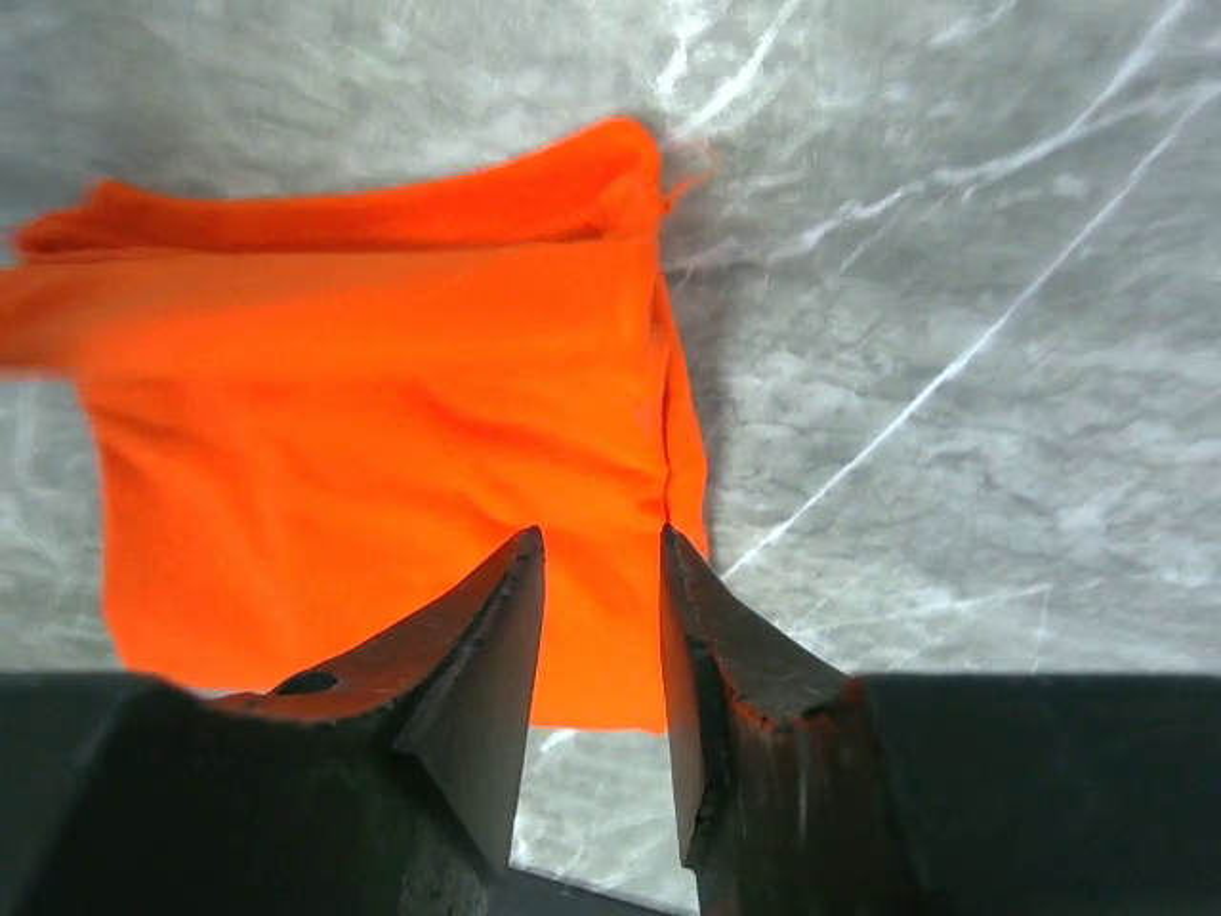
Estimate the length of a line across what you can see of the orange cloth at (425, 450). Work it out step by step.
Actual size ≈ 20.0 cm
Edges: (103, 491), (696, 417)
Size in the image = √((696 - 103)² + (491 - 417)²) = 598 px
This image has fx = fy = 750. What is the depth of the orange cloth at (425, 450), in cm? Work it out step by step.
Distance from the camera = focal length · actual size / size in the image = 750 · 20.0 / 598 = 25.1 cm
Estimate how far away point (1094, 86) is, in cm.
18.0
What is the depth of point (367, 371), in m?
0.219
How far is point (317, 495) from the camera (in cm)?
24.3
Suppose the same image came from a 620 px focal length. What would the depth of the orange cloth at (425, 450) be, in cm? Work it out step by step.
Distance from the camera = focal length · actual size / size in the image = 620 · 20.0 / 598 = 20.7 cm
